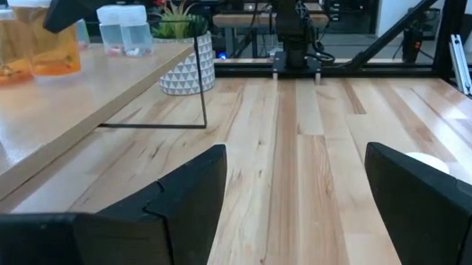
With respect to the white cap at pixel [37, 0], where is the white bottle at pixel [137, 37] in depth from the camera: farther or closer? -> farther
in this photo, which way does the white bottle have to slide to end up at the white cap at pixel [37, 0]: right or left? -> left
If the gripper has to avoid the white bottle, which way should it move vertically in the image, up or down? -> down
